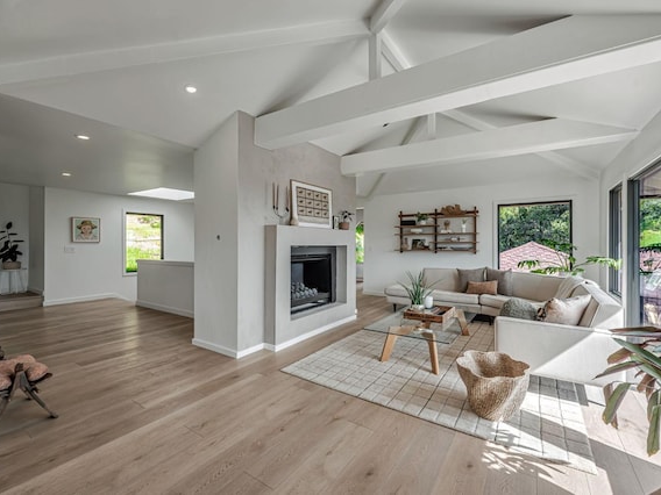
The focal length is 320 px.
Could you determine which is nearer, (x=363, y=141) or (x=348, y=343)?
(x=348, y=343)

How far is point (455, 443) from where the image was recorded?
1961 mm

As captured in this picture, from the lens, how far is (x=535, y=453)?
6.01 ft

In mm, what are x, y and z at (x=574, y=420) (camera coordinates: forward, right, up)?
(2158, 1728, -1224)

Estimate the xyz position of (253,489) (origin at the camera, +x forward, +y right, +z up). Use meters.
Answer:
(1.66, -0.40, -1.25)

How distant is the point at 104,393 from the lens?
8.97 ft

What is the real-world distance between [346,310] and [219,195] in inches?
101

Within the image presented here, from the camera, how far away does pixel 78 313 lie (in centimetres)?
587

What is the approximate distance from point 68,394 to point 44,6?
109 inches

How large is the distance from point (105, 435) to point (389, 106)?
3.09 m

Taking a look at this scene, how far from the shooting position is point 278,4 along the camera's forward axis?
88.2 inches

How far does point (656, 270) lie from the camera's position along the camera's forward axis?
2.88 metres

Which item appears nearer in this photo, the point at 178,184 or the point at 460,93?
the point at 460,93

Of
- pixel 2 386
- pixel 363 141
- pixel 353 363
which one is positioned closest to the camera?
pixel 2 386

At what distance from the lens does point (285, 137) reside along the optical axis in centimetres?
335

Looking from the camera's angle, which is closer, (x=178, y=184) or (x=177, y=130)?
(x=177, y=130)

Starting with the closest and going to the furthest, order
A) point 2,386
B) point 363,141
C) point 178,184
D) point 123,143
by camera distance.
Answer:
point 2,386 < point 123,143 < point 363,141 < point 178,184

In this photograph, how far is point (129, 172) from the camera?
17.6ft

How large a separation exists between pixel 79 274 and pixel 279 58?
6.81 m

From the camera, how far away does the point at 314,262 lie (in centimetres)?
502

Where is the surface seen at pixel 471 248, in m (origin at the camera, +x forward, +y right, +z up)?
(6.18, 2.83, -0.01)

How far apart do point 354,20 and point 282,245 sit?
2.35m

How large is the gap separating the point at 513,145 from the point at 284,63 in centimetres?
277
